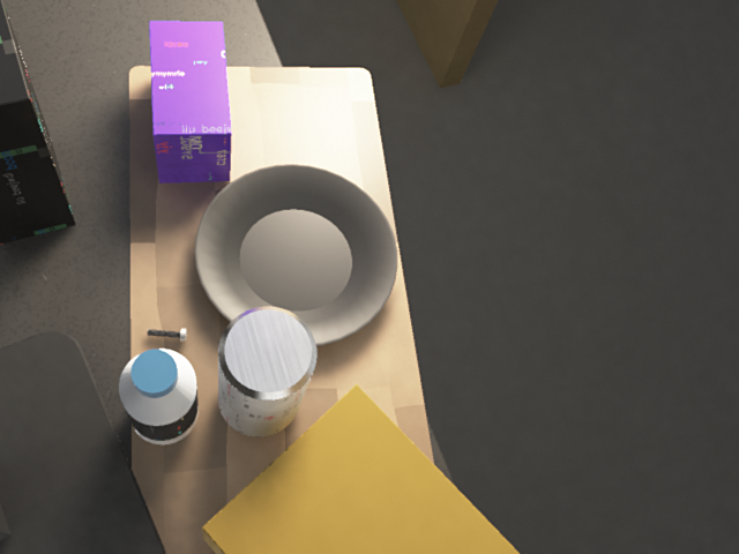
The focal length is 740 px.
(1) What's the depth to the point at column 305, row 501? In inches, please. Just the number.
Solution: 19.5
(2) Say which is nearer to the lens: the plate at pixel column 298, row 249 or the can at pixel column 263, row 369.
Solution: can
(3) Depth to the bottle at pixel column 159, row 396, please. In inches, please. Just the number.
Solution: 19.2
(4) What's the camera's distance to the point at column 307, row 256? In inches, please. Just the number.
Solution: 25.9
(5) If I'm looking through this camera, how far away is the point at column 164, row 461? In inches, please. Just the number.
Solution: 22.3
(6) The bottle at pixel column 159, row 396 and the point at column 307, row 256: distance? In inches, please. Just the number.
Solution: 8.3
